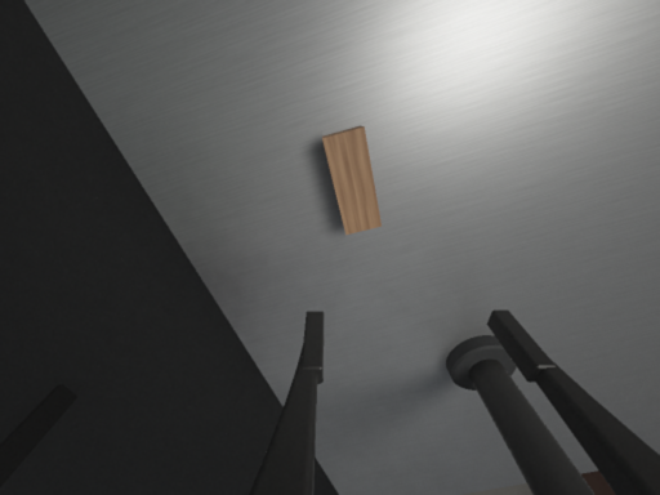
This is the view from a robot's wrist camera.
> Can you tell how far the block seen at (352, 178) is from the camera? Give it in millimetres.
227 mm
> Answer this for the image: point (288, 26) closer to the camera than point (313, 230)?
yes
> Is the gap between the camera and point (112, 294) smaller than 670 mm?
no
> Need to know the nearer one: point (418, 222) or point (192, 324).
point (418, 222)
